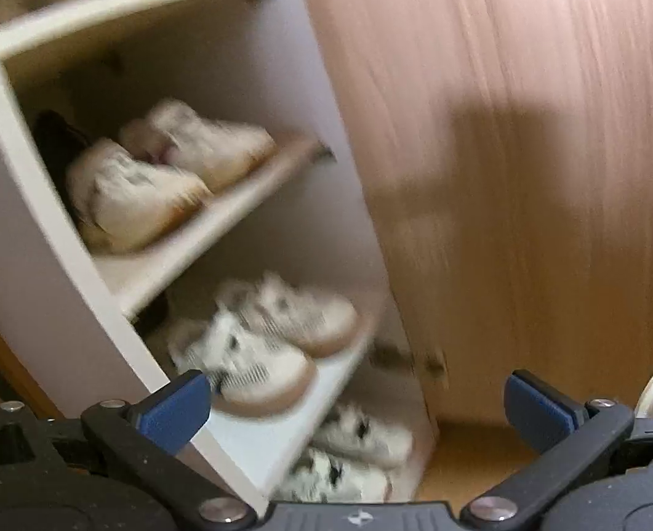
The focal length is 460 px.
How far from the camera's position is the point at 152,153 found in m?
0.357

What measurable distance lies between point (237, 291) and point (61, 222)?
279 millimetres

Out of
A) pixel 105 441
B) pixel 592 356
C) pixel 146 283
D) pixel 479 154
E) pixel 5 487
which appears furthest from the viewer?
pixel 592 356

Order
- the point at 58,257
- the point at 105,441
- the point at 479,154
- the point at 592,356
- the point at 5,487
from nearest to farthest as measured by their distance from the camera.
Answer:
the point at 5,487
the point at 105,441
the point at 58,257
the point at 479,154
the point at 592,356

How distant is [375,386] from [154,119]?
42.8cm

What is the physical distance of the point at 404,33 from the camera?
0.322m

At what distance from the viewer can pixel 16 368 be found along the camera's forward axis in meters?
0.543

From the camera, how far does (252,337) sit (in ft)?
1.370

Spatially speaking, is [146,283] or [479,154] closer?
[146,283]

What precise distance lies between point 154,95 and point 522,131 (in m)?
0.394

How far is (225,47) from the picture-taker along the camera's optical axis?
0.402 m

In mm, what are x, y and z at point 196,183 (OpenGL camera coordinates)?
(-89, 55, -304)

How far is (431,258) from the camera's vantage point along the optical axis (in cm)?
44.1

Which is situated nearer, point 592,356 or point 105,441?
point 105,441

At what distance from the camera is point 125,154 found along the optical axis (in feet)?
1.072

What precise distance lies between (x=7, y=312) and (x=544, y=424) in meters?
0.458

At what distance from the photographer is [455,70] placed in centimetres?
32.3

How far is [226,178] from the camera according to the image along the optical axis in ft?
1.097

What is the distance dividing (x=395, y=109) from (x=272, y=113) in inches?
4.89

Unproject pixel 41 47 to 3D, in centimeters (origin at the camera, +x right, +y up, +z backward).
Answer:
(-16.5, 12.2, -20.6)

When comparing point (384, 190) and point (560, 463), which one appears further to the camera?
point (384, 190)

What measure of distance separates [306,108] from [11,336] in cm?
42.0

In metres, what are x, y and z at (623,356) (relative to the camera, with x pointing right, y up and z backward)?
(0.306, -0.096, -0.403)
